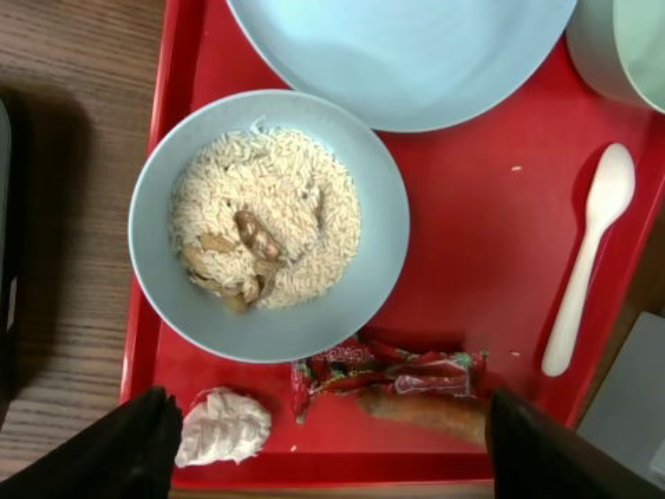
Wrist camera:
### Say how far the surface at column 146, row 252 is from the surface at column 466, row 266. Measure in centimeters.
approx. 18.2 centimeters

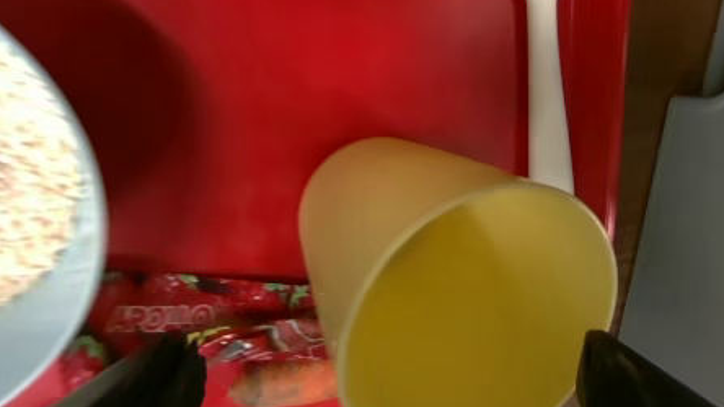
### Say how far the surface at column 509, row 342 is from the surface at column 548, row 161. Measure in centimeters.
approx. 8.6 centimeters

